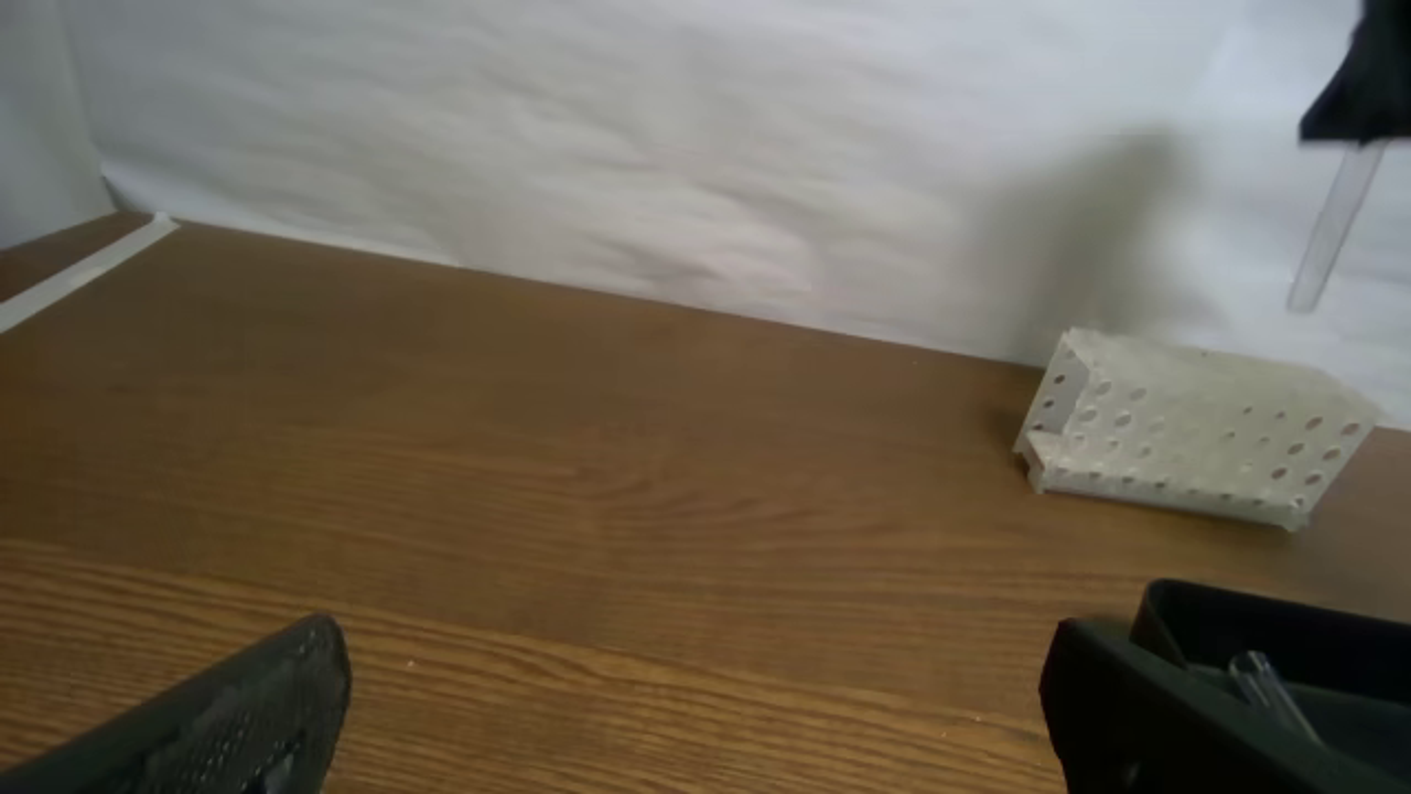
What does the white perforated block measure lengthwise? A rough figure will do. 195 millimetres
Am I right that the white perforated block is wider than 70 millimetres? yes
